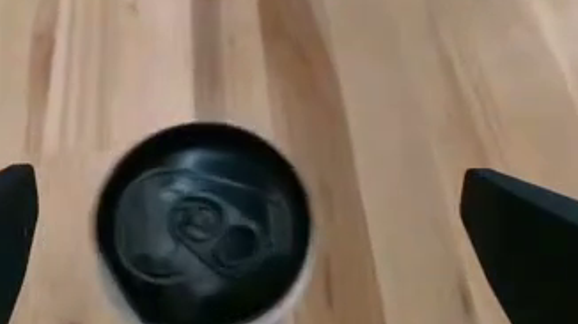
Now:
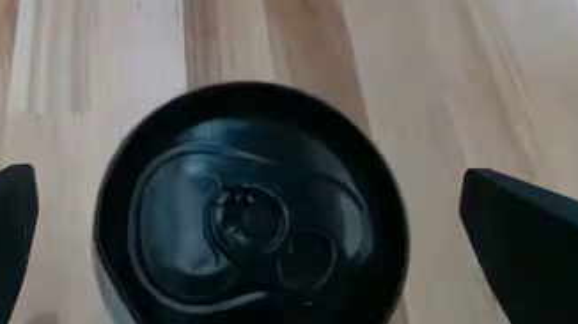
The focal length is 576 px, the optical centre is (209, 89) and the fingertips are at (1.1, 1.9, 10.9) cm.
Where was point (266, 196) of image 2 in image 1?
[212, 203]
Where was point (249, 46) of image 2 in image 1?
[250, 94]
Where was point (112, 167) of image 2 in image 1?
[105, 185]
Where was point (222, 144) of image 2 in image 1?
[184, 167]
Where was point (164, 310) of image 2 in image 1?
[139, 282]
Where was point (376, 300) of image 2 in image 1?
[287, 271]
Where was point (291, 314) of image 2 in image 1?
[228, 283]
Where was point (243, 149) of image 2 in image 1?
[199, 170]
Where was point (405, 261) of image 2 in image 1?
[308, 246]
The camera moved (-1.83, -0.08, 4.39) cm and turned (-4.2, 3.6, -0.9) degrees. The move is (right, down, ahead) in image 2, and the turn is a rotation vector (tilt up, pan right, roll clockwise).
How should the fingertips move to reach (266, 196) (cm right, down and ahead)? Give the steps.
Match in image 1: (212, 203)
Lens distortion: small
Corrected for the turn = (212, 203) rotated by (4.2, -3.6, 0.9) degrees = (174, 160)
Shift in x = 174 - 266 = -92 px
Pixels from centre = 174 - 209 = -35 px
Depth = (focal length · move right - pixels from centre · move ahead) / shift = (576 · (-1.83) - (-35) · 4.39) / (-92) = (-1054.08 - (-153.65)) / (-92) = -900.43 / (-92) = 9.8 cm
Right of the camera = (x - centre x) · depth / focal length = (266 - 209) · 9.8 / 576 = 1.0 cm
Down from the camera = (y - centre y) · depth / focal length = (196 - 89) · 9.8 / 576 = 1.8 cm
Offset = (right, down, depth) - fingertips = (1.0, 1.8, 9.8) - (1.1, 1.9, 10.9) = (-0.1, -0.1, -1.1) cm
If I closed now, would that point be between the fingertips? yes
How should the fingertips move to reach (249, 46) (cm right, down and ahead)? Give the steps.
Match in image 1: (250, 94)
Lens distortion: small
Corrected for the turn = (250, 94) rotated by (4.2, -3.6, 0.9) degrees = (214, 52)
Shift in x = 214 - 249 = -35 px
Pixels from centre = 214 - 209 = 5 px
Depth = (focal length · move right - pixels from centre · move ahead) / shift = (576 · (-1.83) - 5 · 4.39) / (-35) = (-1054.08 - 21.95) / (-35) = -1076.03 / (-35) = 30.7 cm
Right of the camera = (x - centre x) · depth / focal length = (249 - 209) · 30.7 / 576 = 2.1 cm
Down from the camera = (y - centre y) · depth / focal length = (46 - 89) · 30.7 / 576 = -2.3 cm
Offset = (right, down, depth) - fingertips = (2.1, -2.3, 30.7) - (1.1, 1.9, 10.9) = (1.0, -4.2, 19.8) cm
If I closed now, would that point be between the fingertips? no
